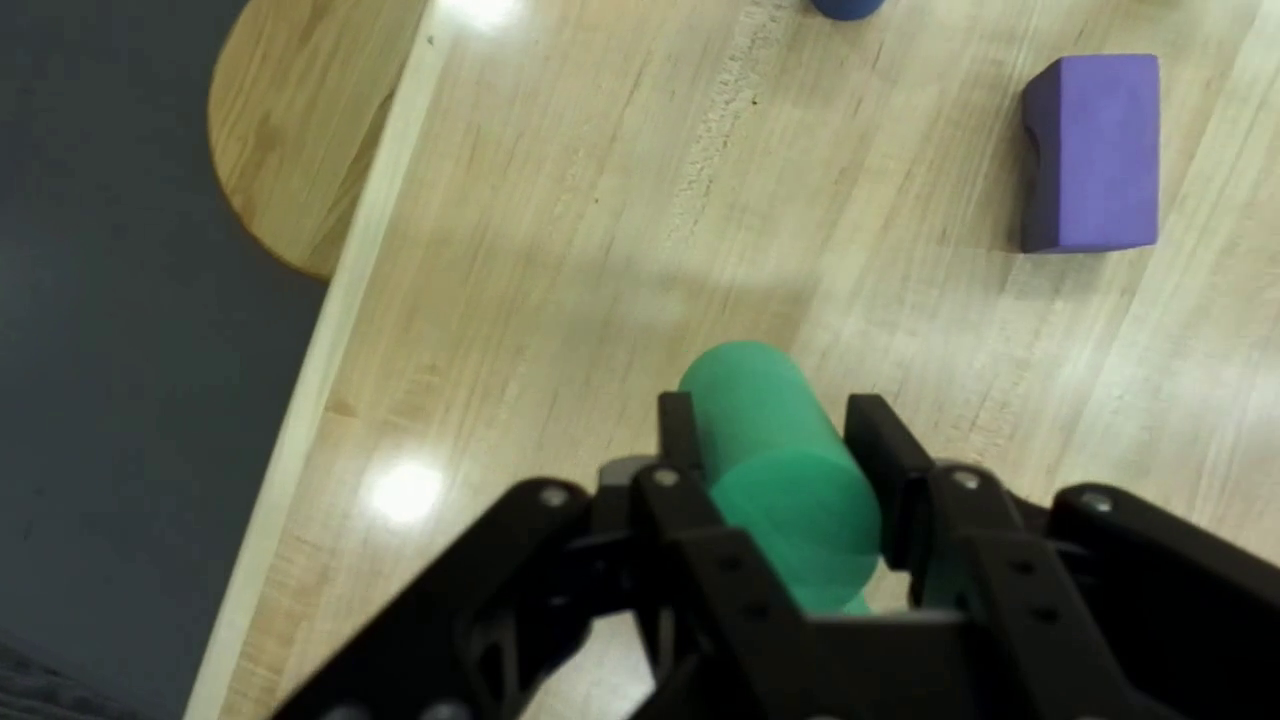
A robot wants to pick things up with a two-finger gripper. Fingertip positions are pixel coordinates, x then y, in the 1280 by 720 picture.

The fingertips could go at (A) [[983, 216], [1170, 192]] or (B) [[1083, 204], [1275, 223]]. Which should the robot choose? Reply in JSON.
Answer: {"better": "A", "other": "finger_hits_object"}

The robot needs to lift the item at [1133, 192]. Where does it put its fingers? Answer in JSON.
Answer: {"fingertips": [[989, 169], [1164, 147]]}

